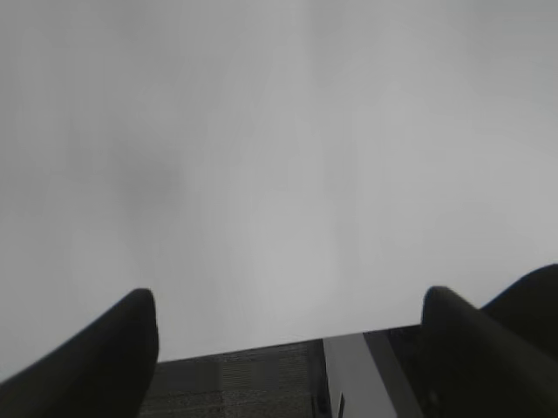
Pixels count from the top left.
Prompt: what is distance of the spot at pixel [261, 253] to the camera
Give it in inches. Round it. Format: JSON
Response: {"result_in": 9}

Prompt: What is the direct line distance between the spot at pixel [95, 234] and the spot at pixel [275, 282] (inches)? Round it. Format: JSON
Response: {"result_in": 4}

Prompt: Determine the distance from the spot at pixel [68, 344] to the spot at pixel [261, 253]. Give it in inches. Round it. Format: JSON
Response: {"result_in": 6}

